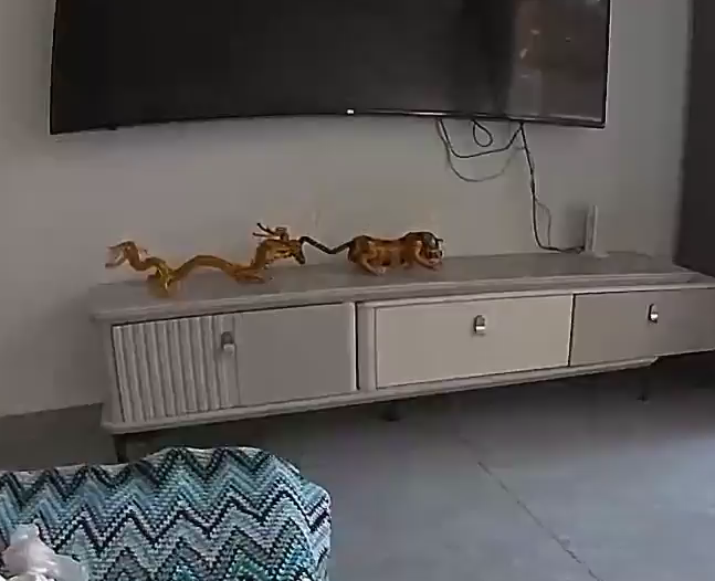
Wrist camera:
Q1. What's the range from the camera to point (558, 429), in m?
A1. Roughly 1.75 meters.

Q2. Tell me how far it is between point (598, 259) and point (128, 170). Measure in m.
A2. Roughly 1.41 meters.

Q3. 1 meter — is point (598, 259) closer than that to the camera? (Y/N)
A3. N.

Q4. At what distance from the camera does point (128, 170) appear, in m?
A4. Roughly 1.69 meters.

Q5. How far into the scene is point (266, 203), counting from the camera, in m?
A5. Roughly 1.80 meters.

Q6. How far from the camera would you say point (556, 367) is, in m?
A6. Roughly 1.83 meters.

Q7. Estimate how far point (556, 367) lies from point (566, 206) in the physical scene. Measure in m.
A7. Roughly 0.55 meters.

